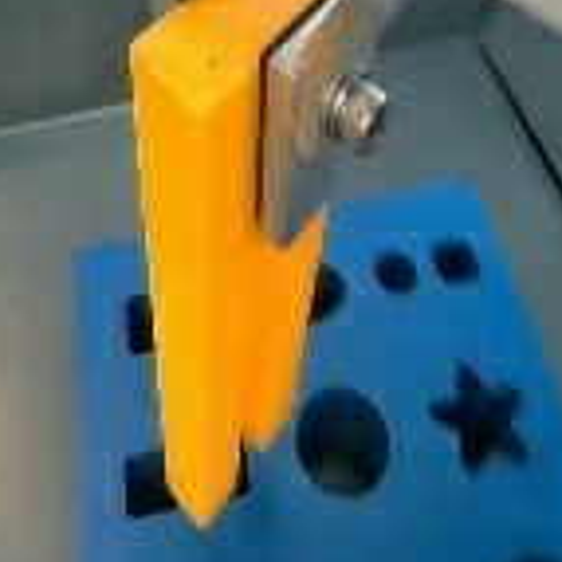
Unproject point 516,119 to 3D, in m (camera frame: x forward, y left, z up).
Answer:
(0.468, -0.171, 0.088)

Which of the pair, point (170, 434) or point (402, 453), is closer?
point (170, 434)

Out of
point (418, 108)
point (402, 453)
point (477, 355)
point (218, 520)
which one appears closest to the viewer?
point (218, 520)

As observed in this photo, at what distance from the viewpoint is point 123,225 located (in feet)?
1.323

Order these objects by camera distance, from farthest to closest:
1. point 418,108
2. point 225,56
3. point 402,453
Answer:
point 418,108, point 402,453, point 225,56

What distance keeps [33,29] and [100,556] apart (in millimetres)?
295

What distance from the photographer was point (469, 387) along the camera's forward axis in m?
0.309

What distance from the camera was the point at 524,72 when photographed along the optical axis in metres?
0.463

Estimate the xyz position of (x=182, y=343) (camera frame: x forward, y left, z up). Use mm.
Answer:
(162, 26, -13)

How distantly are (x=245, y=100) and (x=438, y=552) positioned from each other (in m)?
0.195

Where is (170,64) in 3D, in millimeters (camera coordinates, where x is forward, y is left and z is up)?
(114, 21, 30)

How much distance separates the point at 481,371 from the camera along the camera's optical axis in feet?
0.997

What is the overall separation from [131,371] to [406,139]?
254 mm

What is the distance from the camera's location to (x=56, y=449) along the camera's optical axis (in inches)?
12.76

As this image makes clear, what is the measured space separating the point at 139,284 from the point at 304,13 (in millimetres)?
215

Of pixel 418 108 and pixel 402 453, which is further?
pixel 418 108

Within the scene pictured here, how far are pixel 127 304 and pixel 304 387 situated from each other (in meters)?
0.097

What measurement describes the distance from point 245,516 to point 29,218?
0.777ft

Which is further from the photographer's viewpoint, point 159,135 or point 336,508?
point 336,508

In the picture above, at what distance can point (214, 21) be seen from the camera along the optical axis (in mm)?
120

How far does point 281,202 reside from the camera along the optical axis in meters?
0.132

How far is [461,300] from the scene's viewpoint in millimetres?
324

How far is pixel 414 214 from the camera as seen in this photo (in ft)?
1.149
